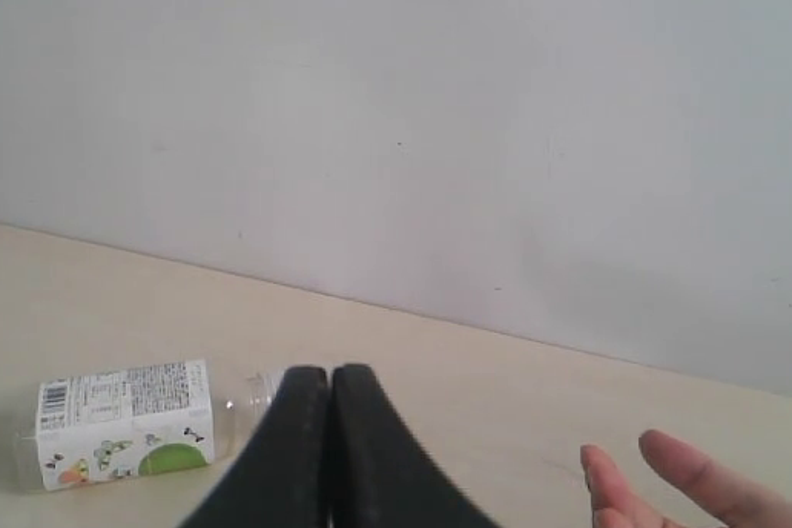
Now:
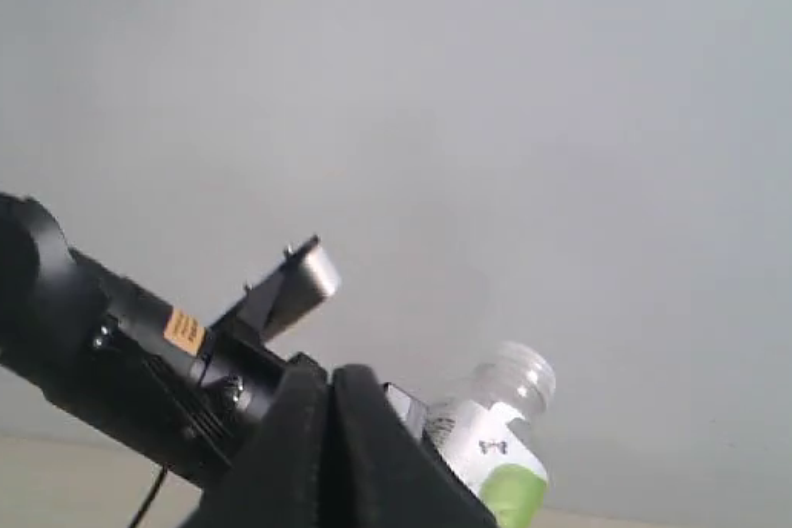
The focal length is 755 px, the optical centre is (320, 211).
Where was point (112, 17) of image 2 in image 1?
out of view
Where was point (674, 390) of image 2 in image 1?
[728, 249]
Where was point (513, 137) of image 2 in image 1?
out of view
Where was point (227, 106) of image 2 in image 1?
out of view
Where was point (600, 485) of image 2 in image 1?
[623, 337]
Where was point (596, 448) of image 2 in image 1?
[625, 301]
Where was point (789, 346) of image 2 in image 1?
out of view
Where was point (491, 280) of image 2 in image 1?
[540, 110]
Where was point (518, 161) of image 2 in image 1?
out of view
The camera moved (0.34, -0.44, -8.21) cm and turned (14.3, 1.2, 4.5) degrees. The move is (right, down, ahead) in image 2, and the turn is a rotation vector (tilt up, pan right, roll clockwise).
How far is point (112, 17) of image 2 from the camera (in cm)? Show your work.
Same point in image 1: out of view, so can't triangulate
Depth ≈ 68.0 cm
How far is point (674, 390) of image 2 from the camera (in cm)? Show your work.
Same point in image 1: (728, 249)
Lens distortion: small
Corrected for the turn = (728, 249) rotated by (-14.3, -1.2, -4.5) degrees = (733, 409)
Shift in x = 733 - 674 = 59 px
Pixels from centre = 733 - 320 = 413 px
Depth = (focal length × move right - pixels from centre × move ahead) / shift = (755 × 0.34 - 413 × (-8.21)) / 59 = (256.7 - (-3390.73)) / 59 = 3647.43 / 59 = 61.8 cm
